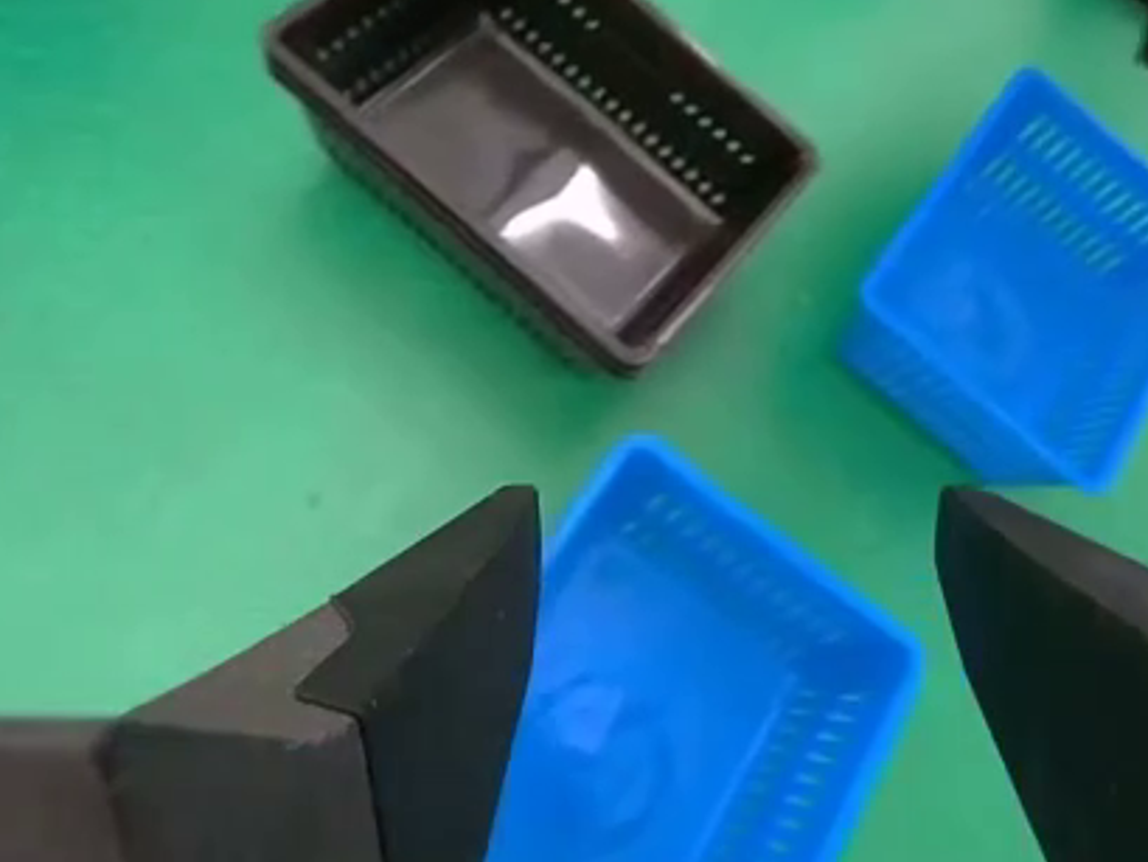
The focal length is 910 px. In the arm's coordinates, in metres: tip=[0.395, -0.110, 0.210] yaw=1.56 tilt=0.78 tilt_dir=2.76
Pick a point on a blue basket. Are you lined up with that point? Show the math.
Blue basket: at (722, 686)
Where the gripper would land, going straight down: (466, 656)
Gap right in the image ≈ 0.086 m
Gap up in the image ≈ -0.008 m
Image right, in the arm's axes = (cos(yaw), sin(yaw)) = (cos(1.56), sin(1.56)) = (0.011, 1.000)
Image up, in the arm's axes = (-sin(yaw), cos(yaw)) = (-1.000, 0.011)
Move = gap right × image right + gap up × image up = 0.086 × (0.011, 1.000) + (-0.008) × (-1.000, 0.011) = (0.009, 0.086) m
Target = tip + move = (0.395, -0.110) + (0.009, 0.086) = (0.404, -0.024) m
Length of the move = √(0.009² + 0.086²) = 0.086 m
Lined up (within 0.02 m)? 0.086 ≥ 0.02, so no
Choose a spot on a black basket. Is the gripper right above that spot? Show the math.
Black basket: at (498, 82)
Where the gripper would land, going straight down: (466, 656)
Gap right in the image ≈ -0.004 m
Gap up in the image ≈ 0.218 m
Image right, in the arm's axes = (cos(yaw), sin(yaw)) = (cos(1.56), sin(1.56)) = (0.011, 1.000)
Image up, in the arm's axes = (-sin(yaw), cos(yaw)) = (-1.000, 0.011)
Move = gap right × image right + gap up × image up = -0.004 × (0.011, 1.000) + 0.218 × (-1.000, 0.011) = (-0.218, -0.002) m
Target = tip + move = (0.395, -0.110) + (-0.218, -0.002) = (0.177, -0.112) m
Length of the move = √((-0.218)² + (-0.002)²) = 0.218 m
Lined up (within 0.02 m)? 0.218 ≥ 0.02, so no
